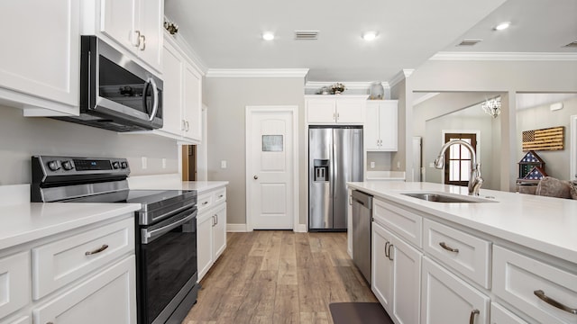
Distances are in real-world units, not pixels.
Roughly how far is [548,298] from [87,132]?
2.28 m

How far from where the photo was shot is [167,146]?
8.82ft

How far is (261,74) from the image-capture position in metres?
4.00

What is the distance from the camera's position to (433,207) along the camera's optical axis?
116cm

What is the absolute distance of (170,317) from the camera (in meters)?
1.52

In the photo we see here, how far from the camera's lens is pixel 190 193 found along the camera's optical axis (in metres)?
1.83

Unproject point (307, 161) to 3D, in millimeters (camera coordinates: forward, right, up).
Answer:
(4086, 314, 7)

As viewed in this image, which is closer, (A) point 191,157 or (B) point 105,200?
(B) point 105,200

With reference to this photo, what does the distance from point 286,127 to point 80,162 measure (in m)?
2.92

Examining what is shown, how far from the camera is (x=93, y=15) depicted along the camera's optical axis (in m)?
1.23

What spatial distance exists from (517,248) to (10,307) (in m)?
1.42

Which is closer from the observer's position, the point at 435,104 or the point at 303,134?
the point at 303,134

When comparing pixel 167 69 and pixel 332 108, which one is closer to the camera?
pixel 167 69

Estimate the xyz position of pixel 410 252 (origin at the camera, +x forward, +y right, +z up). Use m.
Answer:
(1.38, 0.67, -0.50)

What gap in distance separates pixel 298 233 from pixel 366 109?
7.72ft

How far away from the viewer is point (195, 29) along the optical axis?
9.20 feet

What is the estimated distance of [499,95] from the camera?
15.2 feet

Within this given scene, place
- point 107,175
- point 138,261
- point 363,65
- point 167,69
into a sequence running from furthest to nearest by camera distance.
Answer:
point 363,65 > point 167,69 > point 107,175 > point 138,261

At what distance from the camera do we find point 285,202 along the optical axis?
4117 millimetres

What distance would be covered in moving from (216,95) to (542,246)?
405 centimetres

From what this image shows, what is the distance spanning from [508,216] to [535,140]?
7921 mm

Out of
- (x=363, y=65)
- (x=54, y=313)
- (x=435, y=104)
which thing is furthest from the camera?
(x=435, y=104)

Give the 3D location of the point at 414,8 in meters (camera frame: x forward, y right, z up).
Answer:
(2.46, 1.23, 1.50)
